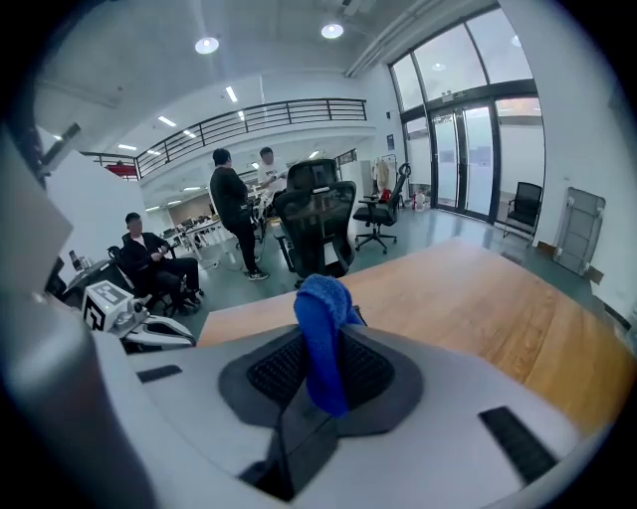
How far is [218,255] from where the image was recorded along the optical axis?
3062 mm

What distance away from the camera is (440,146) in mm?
2634

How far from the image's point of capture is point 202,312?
4.812ft

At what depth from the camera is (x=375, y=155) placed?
453.4 centimetres

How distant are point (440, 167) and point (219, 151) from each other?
4.543 meters

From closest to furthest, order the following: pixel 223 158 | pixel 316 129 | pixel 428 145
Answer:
pixel 223 158 → pixel 428 145 → pixel 316 129

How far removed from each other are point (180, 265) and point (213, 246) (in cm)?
288.7

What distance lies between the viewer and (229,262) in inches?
103.62

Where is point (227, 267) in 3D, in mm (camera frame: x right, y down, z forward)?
(-1661, 329, 2448)

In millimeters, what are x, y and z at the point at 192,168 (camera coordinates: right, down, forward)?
(-3721, -2385, 3291)

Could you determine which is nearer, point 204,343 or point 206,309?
point 204,343

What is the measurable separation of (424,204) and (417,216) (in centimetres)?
65.0

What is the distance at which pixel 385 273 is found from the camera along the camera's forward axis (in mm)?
430

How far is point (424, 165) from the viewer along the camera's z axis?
329.8cm

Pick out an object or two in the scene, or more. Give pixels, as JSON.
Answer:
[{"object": "cloth", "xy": [320, 333]}]

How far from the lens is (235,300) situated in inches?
63.74

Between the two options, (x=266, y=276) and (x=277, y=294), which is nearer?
(x=277, y=294)

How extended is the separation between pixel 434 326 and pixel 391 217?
1.808 m
